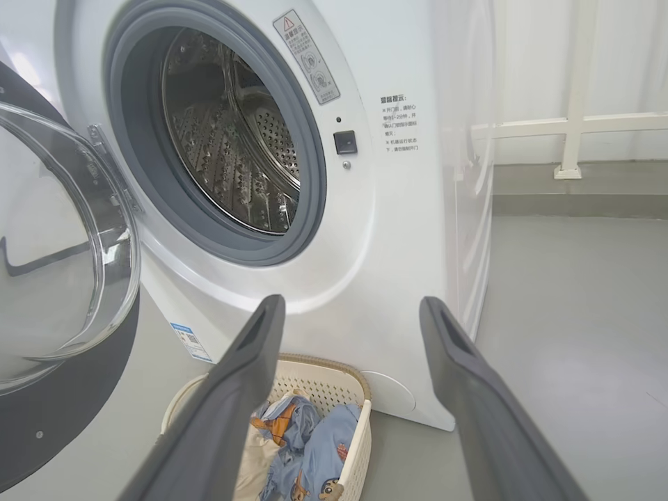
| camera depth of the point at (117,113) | 17.3 in |
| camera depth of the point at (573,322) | 24.9 in |
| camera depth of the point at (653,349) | 21.4 in |
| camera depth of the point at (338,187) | 14.3 in |
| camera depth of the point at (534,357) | 23.3 in |
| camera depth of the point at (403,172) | 11.9 in |
